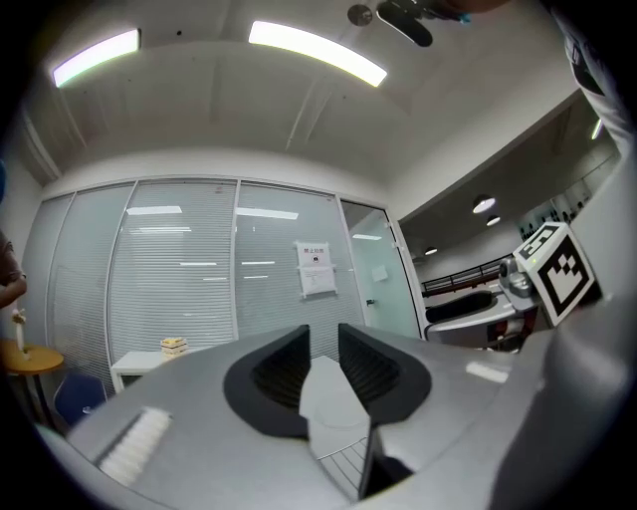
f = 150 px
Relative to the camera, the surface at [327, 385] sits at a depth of 0.58 meters.
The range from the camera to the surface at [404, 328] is 1.76 meters.
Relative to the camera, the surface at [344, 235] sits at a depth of 1.58 meters.
